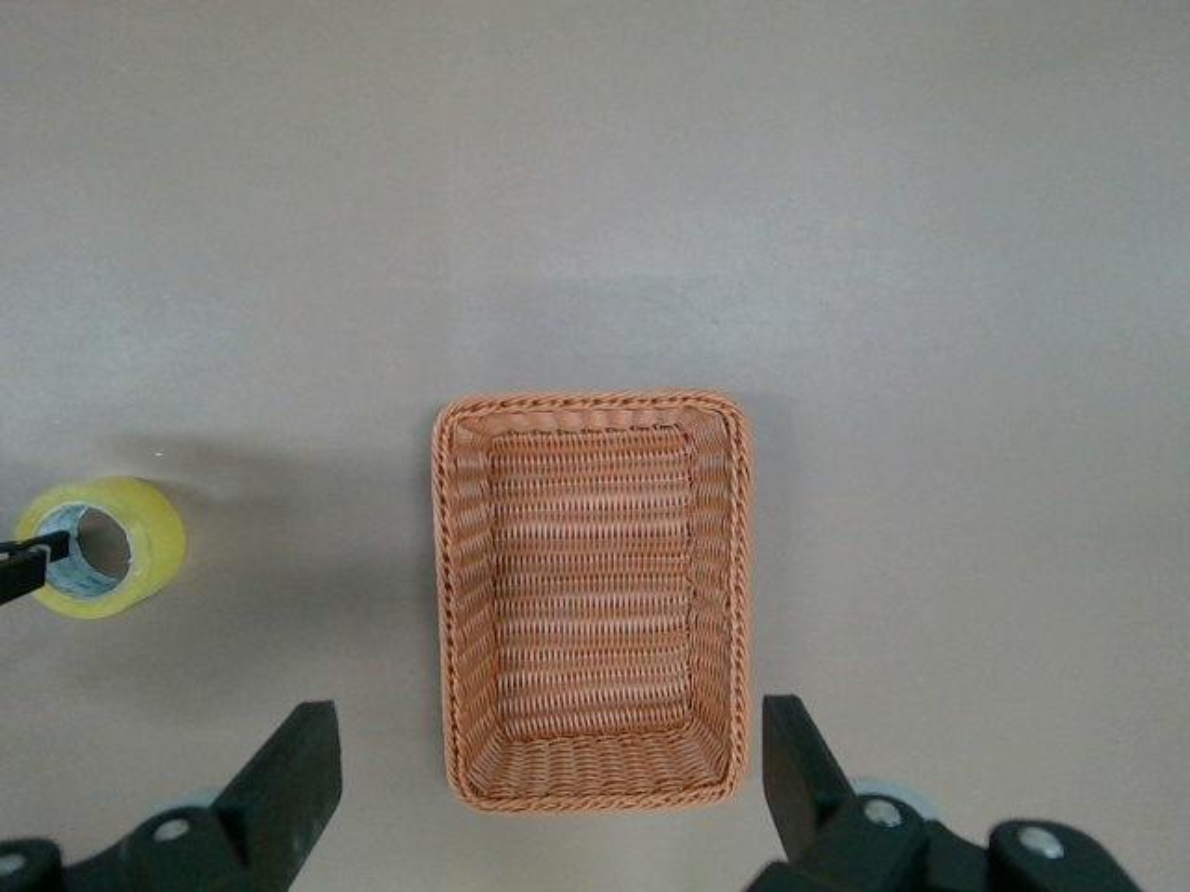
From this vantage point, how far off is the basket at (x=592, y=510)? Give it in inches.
24.3 inches

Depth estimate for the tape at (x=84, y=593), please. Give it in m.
0.584 meters

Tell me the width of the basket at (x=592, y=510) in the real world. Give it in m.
0.243 meters

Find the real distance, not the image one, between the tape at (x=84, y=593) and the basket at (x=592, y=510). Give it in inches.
16.6 inches

